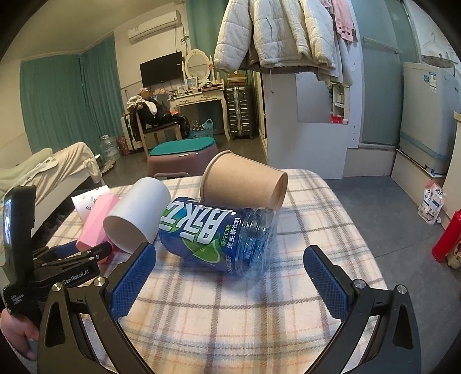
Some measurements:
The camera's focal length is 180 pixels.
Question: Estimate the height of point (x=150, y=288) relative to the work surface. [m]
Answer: 0.000 meters

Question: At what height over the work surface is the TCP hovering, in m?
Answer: 0.064 meters

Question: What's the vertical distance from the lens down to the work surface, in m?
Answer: 0.164 meters

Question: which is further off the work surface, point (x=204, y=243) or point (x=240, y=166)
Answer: Point (x=240, y=166)

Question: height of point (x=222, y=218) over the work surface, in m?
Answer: 0.066 meters

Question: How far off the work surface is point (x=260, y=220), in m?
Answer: 0.065 meters

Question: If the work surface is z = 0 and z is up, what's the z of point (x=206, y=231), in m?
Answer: 0.059 meters

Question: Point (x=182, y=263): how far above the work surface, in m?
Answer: 0.000 meters

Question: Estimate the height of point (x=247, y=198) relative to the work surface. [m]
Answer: 0.055 meters

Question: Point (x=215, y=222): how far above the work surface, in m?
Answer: 0.063 meters

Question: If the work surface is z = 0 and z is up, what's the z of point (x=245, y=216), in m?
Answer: 0.068 meters

